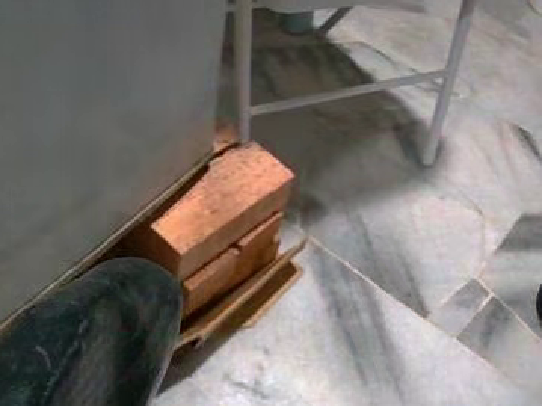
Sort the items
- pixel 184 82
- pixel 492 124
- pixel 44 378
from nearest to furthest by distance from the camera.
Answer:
pixel 44 378, pixel 184 82, pixel 492 124

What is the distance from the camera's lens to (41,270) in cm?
57.3

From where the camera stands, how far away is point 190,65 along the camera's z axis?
620 mm

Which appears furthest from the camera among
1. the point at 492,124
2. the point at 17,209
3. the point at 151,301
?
the point at 492,124

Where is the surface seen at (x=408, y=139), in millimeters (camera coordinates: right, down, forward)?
(265, -120, 1175)

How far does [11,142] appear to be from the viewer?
1.530ft

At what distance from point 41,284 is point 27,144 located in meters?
0.16

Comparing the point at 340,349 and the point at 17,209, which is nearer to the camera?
the point at 17,209

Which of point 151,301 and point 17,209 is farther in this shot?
point 17,209

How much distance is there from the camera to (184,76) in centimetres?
61.8

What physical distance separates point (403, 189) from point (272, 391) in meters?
0.46

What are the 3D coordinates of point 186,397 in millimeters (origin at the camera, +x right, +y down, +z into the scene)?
(-110, 255, 781)

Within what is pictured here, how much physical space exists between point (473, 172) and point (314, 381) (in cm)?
55.1

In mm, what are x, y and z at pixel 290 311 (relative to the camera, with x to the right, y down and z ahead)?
(29, 161, 887)

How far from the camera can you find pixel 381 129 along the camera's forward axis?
1.18 m

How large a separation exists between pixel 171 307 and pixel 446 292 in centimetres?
91.8

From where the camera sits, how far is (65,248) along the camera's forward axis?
587mm

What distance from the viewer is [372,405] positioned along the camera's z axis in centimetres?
81.7

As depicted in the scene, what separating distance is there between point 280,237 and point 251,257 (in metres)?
0.07

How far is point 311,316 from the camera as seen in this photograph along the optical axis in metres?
0.89

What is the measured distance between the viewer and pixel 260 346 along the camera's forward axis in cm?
84.4

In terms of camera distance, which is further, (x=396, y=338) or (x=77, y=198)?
(x=396, y=338)

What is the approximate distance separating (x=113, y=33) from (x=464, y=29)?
0.67 metres
